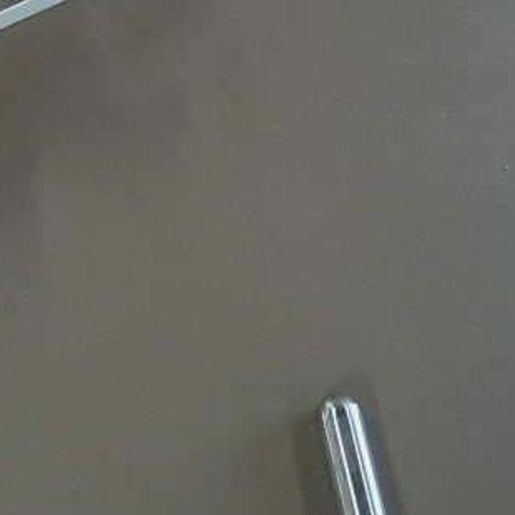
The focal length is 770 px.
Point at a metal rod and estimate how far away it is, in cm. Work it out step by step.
Position in the image: (359, 492)
Endpoints: (339, 510), (382, 500)
Size in pixels = √((382 - 339)² + (510 - 500)²) = 44 px
True size ≈ 2.2 cm
Distance = focal length · true size / size in pixels = 770 · 2.2 / 44 = 38.5 cm
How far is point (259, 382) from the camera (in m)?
0.409
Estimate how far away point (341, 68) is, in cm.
46.7
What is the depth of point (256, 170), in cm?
44.2
